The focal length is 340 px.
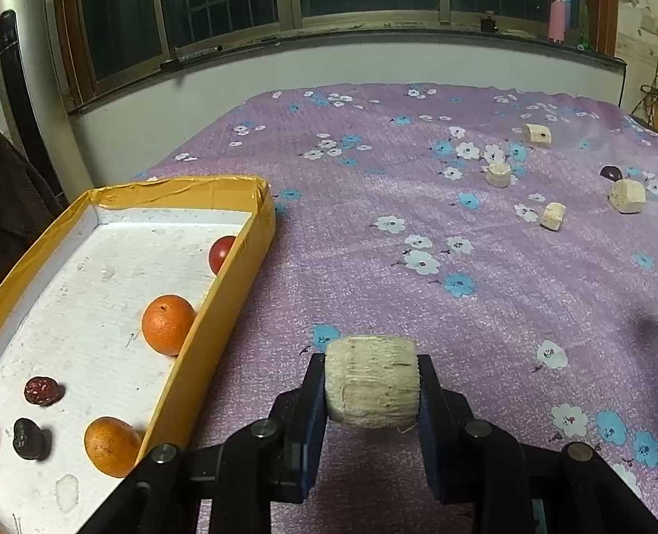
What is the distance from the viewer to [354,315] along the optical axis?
0.196 metres

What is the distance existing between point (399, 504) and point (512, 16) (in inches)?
61.95

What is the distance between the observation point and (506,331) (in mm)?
169

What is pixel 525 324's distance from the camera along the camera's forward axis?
0.170 metres

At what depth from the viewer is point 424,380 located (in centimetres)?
9.7

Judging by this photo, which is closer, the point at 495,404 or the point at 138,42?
the point at 495,404

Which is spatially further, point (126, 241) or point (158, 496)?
point (126, 241)

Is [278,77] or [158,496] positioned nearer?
[158,496]

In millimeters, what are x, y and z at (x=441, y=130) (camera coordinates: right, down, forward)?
(125, -157, 353)

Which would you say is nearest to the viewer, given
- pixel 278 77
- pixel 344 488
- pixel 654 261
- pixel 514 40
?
pixel 344 488

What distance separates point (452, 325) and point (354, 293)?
63 millimetres

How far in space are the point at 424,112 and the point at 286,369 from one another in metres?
0.458

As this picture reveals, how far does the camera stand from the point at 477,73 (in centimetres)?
106.9

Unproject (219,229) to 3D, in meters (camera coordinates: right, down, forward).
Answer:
(-0.093, -0.032, 0.281)

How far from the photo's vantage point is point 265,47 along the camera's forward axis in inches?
45.76

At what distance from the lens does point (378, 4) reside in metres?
1.088

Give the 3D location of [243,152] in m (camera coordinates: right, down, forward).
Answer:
(-0.115, -0.150, 0.424)

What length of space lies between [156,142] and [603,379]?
1.859 metres

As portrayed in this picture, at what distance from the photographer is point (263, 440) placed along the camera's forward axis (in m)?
0.074

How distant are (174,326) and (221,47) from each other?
4.793 feet

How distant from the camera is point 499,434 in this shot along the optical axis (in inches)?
2.69

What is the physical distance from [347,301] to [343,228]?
7.8cm

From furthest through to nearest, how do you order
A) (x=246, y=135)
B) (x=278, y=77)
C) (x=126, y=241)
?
(x=278, y=77), (x=246, y=135), (x=126, y=241)
